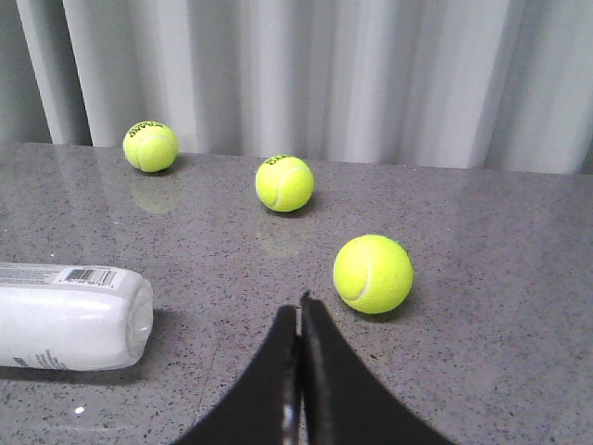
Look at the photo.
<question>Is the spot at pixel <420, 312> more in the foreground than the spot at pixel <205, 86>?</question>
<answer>Yes</answer>
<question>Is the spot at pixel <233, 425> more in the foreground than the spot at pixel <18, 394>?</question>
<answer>Yes</answer>
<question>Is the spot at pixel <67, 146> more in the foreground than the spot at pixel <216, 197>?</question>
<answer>No</answer>
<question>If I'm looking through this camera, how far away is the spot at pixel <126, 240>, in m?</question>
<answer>0.481</answer>
